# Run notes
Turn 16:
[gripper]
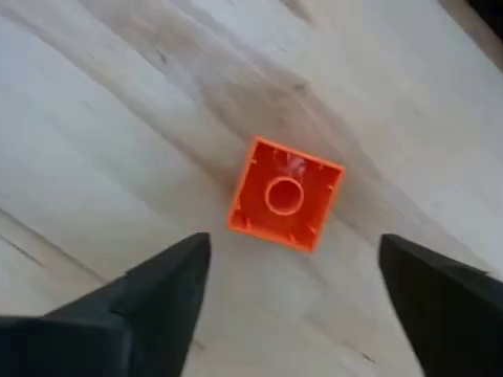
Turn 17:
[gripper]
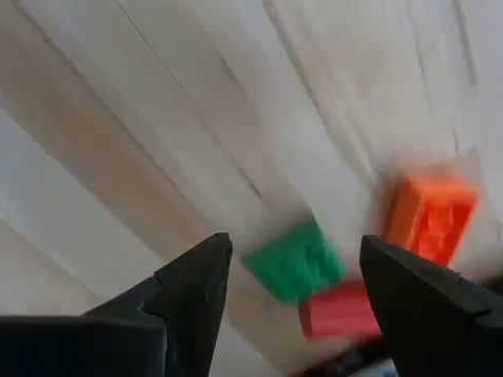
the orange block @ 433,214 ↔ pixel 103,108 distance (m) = 0.161
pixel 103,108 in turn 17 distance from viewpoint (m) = 0.147
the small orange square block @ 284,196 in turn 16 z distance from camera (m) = 0.129
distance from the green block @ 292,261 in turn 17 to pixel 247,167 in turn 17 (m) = 0.058
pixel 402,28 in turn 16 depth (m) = 0.126
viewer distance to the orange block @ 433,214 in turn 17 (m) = 0.165
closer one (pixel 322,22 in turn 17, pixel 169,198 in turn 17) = pixel 322,22 in turn 17
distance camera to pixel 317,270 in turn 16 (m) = 0.141
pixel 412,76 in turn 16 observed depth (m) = 0.129
